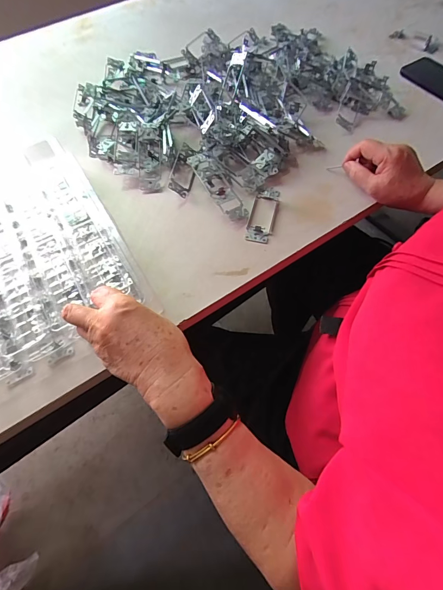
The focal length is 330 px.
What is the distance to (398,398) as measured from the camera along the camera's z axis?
225 millimetres

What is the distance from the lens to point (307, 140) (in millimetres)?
553

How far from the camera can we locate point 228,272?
1.496 feet

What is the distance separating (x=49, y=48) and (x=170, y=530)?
1.31 metres

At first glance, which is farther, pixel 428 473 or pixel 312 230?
pixel 312 230

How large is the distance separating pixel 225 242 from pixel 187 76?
426 mm

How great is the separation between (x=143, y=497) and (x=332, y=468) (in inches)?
36.43

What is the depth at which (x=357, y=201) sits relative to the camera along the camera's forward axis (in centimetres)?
49.9

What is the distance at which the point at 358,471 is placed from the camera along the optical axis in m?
0.23

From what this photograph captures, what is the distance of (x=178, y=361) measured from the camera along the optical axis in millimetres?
302

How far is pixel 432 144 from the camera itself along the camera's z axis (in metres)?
0.55

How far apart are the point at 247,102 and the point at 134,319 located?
45.8 cm

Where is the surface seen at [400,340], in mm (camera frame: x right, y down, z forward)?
(134, 34, 245)

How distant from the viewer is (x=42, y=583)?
84.4cm

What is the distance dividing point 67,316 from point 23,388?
0.467ft

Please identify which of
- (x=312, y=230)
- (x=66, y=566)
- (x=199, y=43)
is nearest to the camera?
(x=312, y=230)

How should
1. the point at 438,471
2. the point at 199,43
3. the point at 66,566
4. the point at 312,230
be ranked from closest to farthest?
the point at 438,471, the point at 312,230, the point at 199,43, the point at 66,566

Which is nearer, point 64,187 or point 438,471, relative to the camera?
point 438,471

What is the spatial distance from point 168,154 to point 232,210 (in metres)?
0.15

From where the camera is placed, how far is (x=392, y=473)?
21.1 centimetres

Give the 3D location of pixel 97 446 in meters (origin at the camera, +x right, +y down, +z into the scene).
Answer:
(-0.389, 0.473, 1.028)

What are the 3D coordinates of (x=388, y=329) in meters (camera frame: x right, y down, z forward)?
(0.133, 0.027, 0.260)

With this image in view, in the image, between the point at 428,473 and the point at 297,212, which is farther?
the point at 297,212
